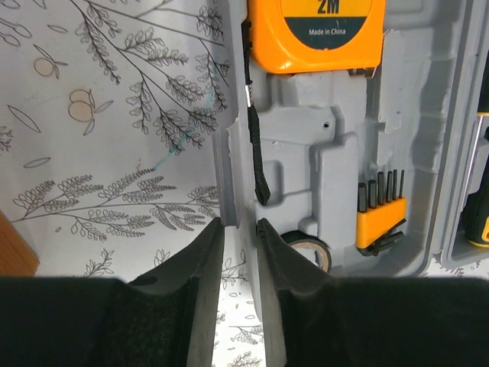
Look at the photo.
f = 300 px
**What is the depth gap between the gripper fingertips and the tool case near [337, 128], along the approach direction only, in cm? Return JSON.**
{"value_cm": 3.7}

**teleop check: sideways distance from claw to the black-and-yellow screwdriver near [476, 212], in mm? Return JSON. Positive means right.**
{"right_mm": 159}

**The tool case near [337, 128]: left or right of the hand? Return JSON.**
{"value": "right"}

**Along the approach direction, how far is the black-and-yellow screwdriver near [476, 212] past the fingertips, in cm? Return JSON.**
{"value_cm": 3.2}

